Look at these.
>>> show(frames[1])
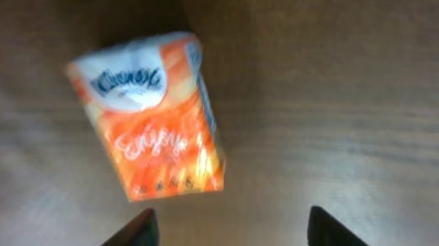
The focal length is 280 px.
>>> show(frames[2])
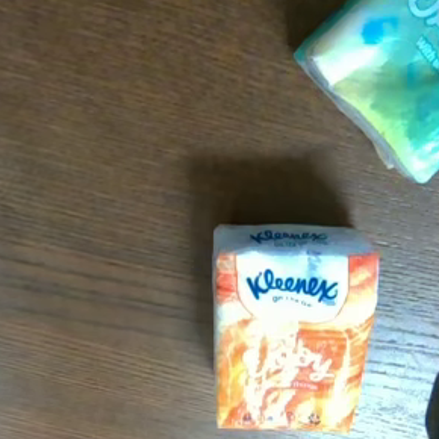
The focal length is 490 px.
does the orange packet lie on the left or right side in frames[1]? Left
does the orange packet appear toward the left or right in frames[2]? Right
